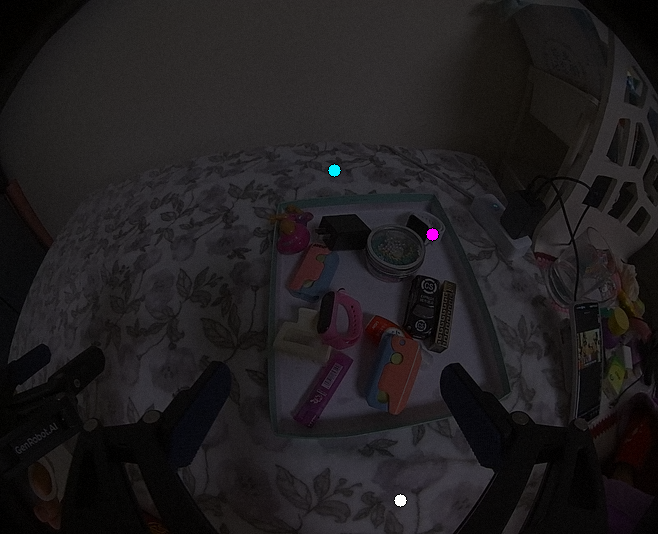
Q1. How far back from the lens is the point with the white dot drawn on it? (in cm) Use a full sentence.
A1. The image puts the point with the white dot drawn on it at a depth of 17.0 centimeters.

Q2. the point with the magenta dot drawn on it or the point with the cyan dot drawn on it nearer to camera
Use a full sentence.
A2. Between the point with the cyan dot drawn on it and the point with the magenta dot drawn on it, the nearer to the camera turns out to be the point with the magenta dot drawn on it.

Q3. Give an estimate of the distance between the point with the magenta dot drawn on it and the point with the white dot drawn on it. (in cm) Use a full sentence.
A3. distance from the point with the magenta dot drawn on it to the point with the white dot drawn on it is roughly 30.5 centimeters

